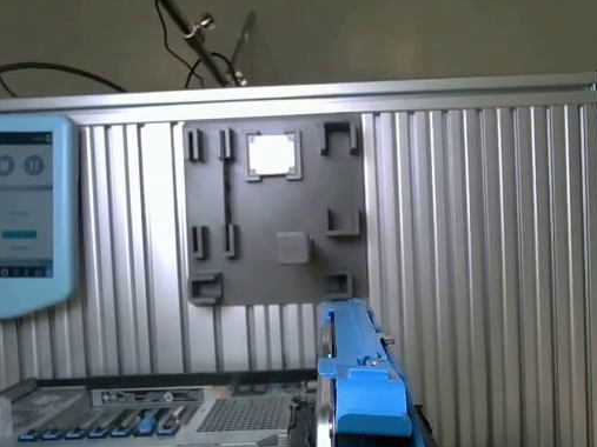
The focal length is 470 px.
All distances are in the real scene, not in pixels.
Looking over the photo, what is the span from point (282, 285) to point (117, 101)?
0.956ft

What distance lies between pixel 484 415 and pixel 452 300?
145 millimetres

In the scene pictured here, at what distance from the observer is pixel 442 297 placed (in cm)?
53.8

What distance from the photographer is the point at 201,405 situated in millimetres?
474

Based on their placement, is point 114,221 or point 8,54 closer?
point 114,221

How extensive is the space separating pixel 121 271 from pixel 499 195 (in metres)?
0.457

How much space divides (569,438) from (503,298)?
189 mm

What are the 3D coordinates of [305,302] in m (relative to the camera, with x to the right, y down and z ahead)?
(0.009, 0.094, 0.543)

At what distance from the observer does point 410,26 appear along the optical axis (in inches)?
55.34

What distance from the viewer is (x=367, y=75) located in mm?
1405

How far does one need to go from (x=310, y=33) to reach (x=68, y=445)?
1295 millimetres

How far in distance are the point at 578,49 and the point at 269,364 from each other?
1.395 m

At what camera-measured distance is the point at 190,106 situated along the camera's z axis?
22.07 inches

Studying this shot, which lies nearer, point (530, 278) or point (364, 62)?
point (530, 278)

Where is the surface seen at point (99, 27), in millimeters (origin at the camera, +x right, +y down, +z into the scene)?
(-600, -592, 1447)

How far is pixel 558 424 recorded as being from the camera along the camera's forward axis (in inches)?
20.83

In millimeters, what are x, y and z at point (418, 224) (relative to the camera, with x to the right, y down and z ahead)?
(142, 1, 544)

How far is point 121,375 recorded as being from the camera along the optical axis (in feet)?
1.767

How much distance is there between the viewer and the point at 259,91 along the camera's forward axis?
1.818ft

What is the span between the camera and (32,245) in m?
0.526

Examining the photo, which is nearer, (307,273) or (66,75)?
(307,273)
